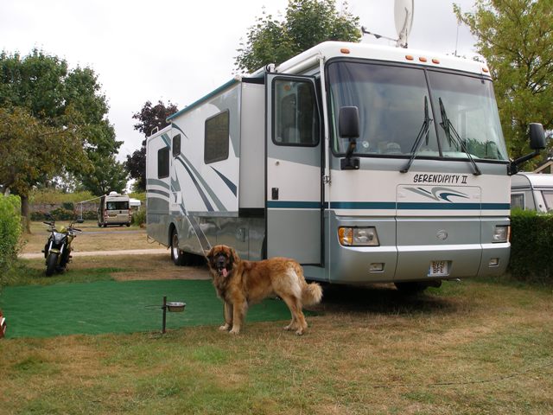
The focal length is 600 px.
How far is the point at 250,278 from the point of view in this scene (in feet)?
21.3

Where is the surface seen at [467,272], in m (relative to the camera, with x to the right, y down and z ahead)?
(2.35, 0.80, 7.35)

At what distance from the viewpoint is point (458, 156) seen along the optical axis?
7.26 metres

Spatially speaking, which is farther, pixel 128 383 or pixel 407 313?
pixel 407 313

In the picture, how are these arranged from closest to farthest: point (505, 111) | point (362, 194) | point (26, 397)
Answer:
point (26, 397) < point (362, 194) < point (505, 111)

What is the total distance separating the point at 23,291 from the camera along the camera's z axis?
30.4 feet

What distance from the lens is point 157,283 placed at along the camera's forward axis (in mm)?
10477

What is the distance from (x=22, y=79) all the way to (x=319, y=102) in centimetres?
2536

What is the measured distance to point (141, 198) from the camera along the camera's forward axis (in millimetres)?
50031

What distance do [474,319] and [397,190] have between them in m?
1.85

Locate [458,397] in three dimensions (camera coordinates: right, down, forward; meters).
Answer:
(1.31, 1.37, 4.30)

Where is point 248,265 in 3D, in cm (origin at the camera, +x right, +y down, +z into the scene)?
(-31, 64, 656)

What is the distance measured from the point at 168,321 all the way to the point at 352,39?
1290 centimetres

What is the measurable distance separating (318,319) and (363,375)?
2433mm

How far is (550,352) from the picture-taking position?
559cm

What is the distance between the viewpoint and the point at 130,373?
489 cm

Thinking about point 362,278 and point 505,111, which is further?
point 505,111

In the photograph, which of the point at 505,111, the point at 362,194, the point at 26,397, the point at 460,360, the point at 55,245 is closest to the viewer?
the point at 26,397

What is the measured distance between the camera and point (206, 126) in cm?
955

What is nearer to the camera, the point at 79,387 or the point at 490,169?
the point at 79,387

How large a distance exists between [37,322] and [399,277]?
14.0ft

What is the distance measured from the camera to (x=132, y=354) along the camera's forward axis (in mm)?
5438

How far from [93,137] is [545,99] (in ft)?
63.5
